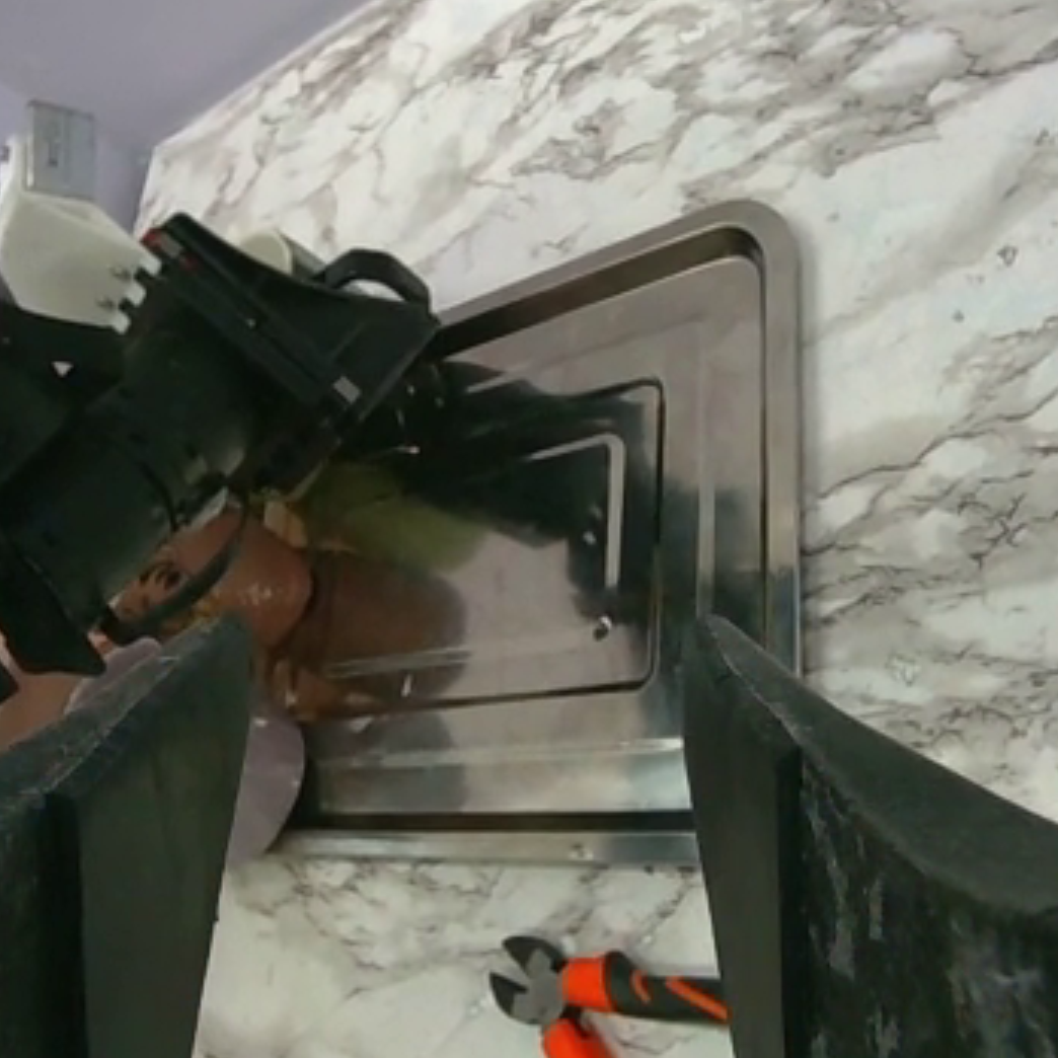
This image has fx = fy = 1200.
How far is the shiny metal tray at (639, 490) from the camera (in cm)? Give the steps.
Actual size ≈ 25.3 cm
Edges: (539, 857), (548, 274)
Size in pixels = √((548 - 539)² + (857 - 274)²) = 583 px
Depth = focal length × actual size / size in pixels = 1200 × 25.3 / 583 = 52.1 cm
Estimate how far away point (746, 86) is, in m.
0.512
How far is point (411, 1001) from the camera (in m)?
0.479
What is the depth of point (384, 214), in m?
0.671
